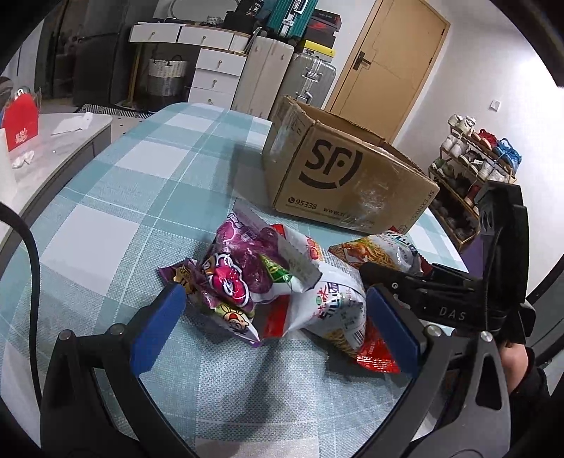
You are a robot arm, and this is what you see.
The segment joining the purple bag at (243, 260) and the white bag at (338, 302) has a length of 6.6 centimeters.
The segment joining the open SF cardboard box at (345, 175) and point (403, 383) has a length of 21.6 centimeters.
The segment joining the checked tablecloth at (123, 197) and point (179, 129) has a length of 19.4 centimeters.
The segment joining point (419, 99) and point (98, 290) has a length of 307.2 centimeters.
